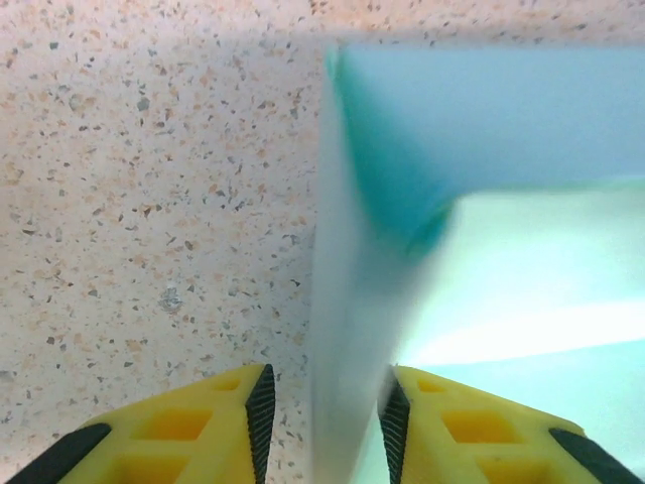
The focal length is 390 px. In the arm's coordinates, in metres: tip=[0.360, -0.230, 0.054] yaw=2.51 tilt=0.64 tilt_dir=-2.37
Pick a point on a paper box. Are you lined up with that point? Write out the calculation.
Paper box: at (424, 286)
Where the gripper would land if it went straight down: (313, 360)
Offset right in the image ≈ 0.036 m
Offset up in the image ≈ 0.025 m
Image right, in the arm's axes = (cos(yaw), sin(yaw)) = (cos(2.51), sin(2.51)) = (-0.807, 0.590)
Image up, in the arm's axes = (-sin(yaw), cos(yaw)) = (-0.590, -0.807)
Move = offset right · image right + offset up · image up = 0.036 · (-0.807, 0.590) + 0.025 · (-0.590, -0.807) = (-0.044, 0.001) m
Goal = tip + move = (0.360, -0.230) + (-0.044, 0.001) = (0.316, -0.229) m
Distance to move = √((-0.044)² + 0.001²) = 0.044 m
Lined up (within 0.02 m)? 0.044 ≥ 0.02, so no
